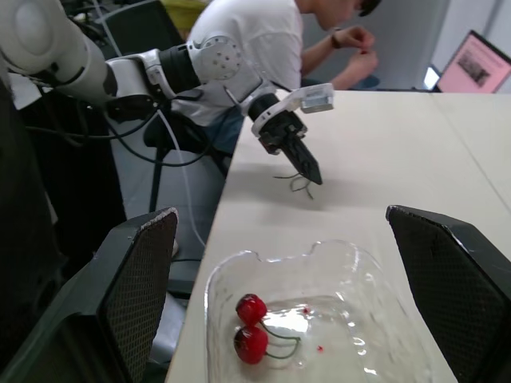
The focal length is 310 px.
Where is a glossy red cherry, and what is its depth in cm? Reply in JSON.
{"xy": [251, 309], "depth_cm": 29.2}
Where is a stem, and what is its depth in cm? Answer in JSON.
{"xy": [295, 338], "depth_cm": 29.6}
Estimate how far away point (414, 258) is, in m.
0.087
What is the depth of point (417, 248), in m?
0.085
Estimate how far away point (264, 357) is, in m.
0.287
